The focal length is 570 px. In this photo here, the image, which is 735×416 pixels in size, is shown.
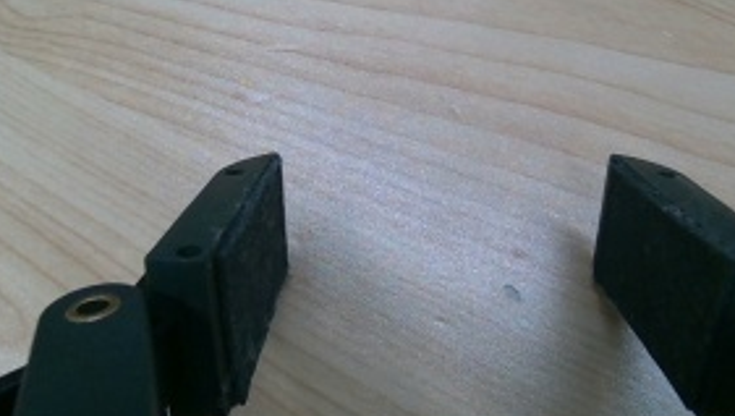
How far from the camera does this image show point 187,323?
0.218ft

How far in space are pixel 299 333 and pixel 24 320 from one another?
51mm

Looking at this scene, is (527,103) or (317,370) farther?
(527,103)

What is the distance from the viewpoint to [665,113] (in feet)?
0.407

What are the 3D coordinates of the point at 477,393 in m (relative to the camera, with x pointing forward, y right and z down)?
(0.099, 0.019, 0.032)

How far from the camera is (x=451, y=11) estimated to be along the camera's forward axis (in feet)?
0.457

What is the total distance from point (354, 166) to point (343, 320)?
0.033m

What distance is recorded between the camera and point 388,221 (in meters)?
0.115

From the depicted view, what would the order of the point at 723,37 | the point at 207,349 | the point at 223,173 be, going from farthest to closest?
the point at 723,37 > the point at 223,173 > the point at 207,349

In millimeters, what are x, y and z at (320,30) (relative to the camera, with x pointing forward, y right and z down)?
(138, -11, -44)

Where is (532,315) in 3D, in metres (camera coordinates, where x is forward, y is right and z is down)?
(0.105, 0.031, 0.020)

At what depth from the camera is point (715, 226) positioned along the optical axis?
0.230ft

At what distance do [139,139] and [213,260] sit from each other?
71mm

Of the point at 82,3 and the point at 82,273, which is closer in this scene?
the point at 82,273

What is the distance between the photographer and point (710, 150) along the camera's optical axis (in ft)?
0.391

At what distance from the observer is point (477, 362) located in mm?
102

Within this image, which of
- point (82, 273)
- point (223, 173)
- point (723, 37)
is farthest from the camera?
point (723, 37)

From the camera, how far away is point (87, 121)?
129 mm

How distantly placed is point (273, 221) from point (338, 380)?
0.105 feet

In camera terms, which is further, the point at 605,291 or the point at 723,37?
the point at 723,37

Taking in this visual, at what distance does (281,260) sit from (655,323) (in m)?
0.063

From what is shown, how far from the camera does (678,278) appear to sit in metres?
0.073

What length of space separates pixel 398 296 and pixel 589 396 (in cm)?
3.8
